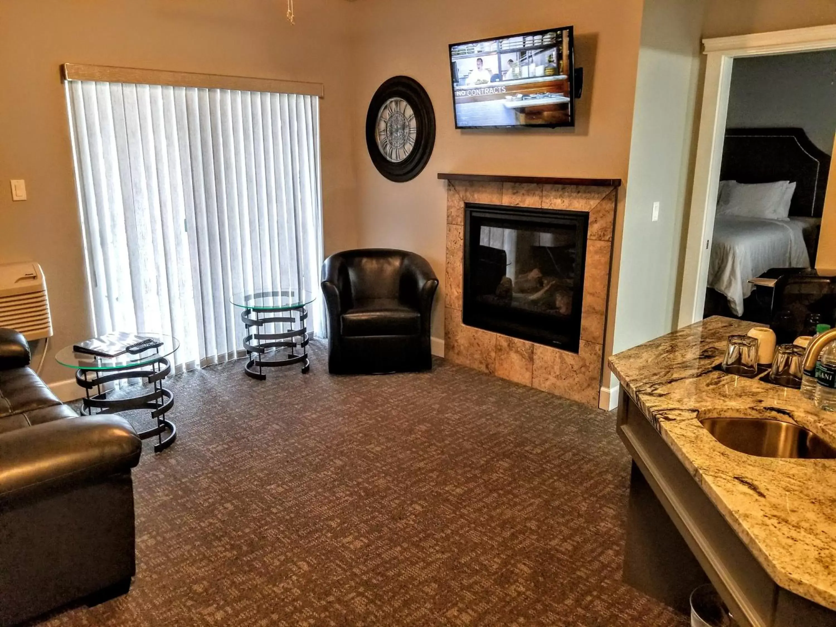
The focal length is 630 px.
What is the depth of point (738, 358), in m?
2.098
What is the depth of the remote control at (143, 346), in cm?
351.8
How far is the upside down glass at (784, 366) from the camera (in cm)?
200.8
